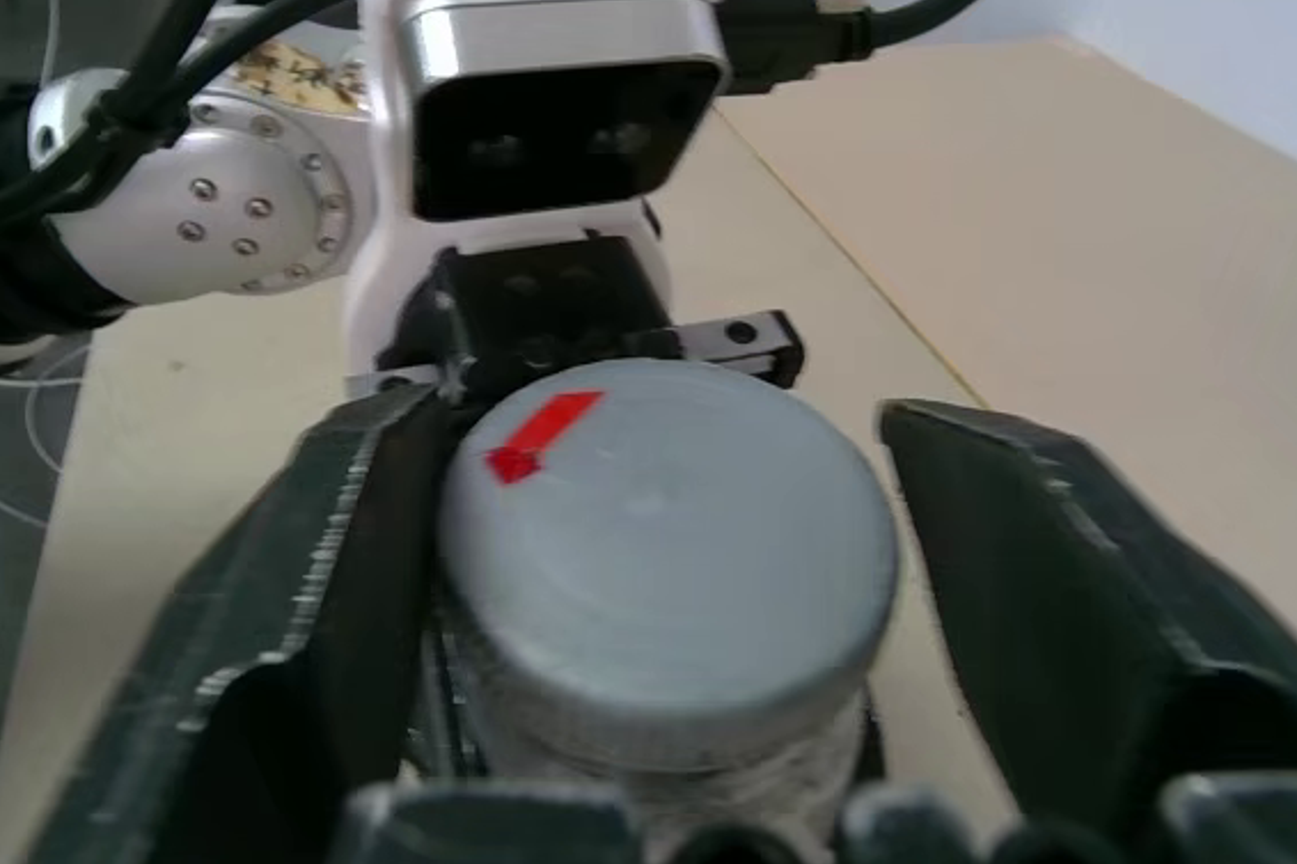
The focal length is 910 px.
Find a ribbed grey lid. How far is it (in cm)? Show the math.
Location: (672, 599)
Edge pixels: (445, 564), (897, 564)
Apparent span = 897 - 445 = 452 px
Actual span ≈ 4.3 cm
Depth = focal length × actual span / apparent span = 910 × 4.3 / 452 = 8.7 cm
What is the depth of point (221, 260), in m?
0.224
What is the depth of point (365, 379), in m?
0.154
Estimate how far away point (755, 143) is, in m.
0.630
